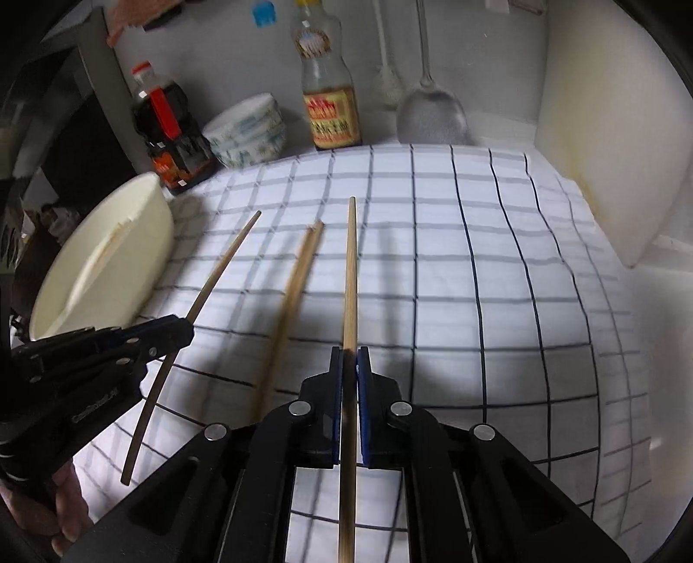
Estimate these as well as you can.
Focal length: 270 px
<question>If I'm looking through this camera, how far away is pixel <426, 230>?
Options: 0.156 meters | 0.328 meters | 0.226 meters | 0.477 meters</question>
<answer>0.226 meters</answer>
<question>Need the closer of pixel <380, 129> and pixel <213, 246> to the camera.
Options: pixel <213, 246> | pixel <380, 129></question>
<answer>pixel <213, 246></answer>
<question>Give me the range from the camera to pixel <136, 322>.
Options: 0.223 meters | 0.636 meters | 0.377 meters</question>
<answer>0.223 meters</answer>
<question>Which one's further back, pixel <567, 317> or pixel <556, 266>?
Options: pixel <567, 317> | pixel <556, 266></question>
<answer>pixel <556, 266></answer>
